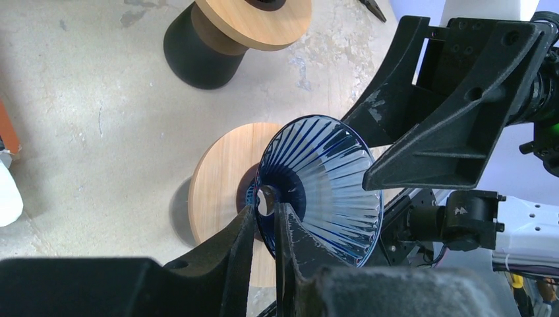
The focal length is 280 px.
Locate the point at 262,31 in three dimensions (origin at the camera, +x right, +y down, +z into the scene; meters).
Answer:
(-0.018, -0.105, 0.229)

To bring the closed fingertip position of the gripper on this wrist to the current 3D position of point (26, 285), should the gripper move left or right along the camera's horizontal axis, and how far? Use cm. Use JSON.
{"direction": "left", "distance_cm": 2.0}

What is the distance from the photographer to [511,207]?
0.395 meters

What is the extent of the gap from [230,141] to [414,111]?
0.142 m

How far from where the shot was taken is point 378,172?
0.172 meters

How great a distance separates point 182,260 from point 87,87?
0.913 feet

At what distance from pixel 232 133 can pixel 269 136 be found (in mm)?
31

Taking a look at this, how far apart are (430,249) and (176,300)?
563mm

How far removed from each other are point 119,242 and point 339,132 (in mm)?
234

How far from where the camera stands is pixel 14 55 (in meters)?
0.249

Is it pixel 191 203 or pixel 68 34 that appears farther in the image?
pixel 68 34

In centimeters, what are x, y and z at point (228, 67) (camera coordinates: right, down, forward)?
(-6.2, -10.5, 31.6)

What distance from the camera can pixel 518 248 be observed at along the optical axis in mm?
388

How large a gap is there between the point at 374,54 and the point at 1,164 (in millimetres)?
578

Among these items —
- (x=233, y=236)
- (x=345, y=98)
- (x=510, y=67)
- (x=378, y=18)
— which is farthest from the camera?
(x=378, y=18)

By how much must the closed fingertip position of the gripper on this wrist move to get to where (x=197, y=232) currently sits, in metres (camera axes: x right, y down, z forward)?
(-0.046, 0.020, 0.028)

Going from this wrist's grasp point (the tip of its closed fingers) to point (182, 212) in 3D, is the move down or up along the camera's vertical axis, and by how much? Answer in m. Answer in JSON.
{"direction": "down", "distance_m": 0.032}

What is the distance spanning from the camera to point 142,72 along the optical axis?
30.8cm

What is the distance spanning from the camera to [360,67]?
53.5 centimetres

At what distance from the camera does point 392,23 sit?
2.067ft

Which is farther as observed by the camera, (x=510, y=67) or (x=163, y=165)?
(x=163, y=165)

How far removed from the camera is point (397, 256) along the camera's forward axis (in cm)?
47.9

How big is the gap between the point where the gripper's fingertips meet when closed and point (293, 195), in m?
0.068

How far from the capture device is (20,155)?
239 millimetres

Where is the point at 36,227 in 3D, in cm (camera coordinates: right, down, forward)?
(-21.0, 5.6, 23.8)

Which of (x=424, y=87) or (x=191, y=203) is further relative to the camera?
(x=424, y=87)

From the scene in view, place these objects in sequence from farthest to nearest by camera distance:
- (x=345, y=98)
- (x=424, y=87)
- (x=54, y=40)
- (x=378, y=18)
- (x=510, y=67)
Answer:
(x=378, y=18) → (x=345, y=98) → (x=54, y=40) → (x=424, y=87) → (x=510, y=67)
